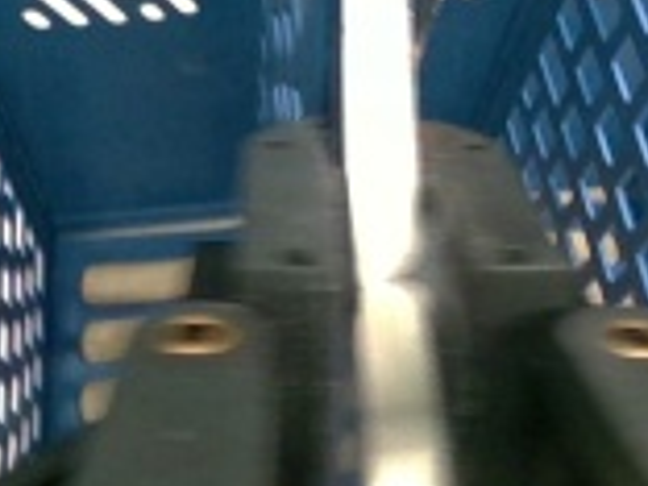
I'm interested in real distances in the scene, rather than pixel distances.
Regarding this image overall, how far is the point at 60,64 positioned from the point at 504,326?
8.62 inches

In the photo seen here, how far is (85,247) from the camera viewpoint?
36.7 centimetres

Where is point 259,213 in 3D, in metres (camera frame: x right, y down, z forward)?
(-0.007, -0.003, 0.091)

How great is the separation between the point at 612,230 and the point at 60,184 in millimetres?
202

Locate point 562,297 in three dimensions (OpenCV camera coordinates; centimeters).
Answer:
(2.1, 0.5, 8.2)

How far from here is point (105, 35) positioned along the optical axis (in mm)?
259

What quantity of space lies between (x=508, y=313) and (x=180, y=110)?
9.21 inches

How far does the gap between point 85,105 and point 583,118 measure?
6.13 inches

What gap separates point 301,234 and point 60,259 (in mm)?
296

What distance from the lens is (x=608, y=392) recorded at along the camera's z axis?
68mm

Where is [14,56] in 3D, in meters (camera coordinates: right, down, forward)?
(-0.092, -0.056, 0.261)

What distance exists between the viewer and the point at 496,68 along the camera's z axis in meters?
0.290

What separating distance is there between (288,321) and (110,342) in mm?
288

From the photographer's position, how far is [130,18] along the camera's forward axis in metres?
0.254

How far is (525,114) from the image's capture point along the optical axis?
0.283m

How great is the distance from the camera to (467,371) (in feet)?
0.269

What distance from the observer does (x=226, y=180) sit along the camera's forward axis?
0.355m

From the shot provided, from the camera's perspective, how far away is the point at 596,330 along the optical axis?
75 mm
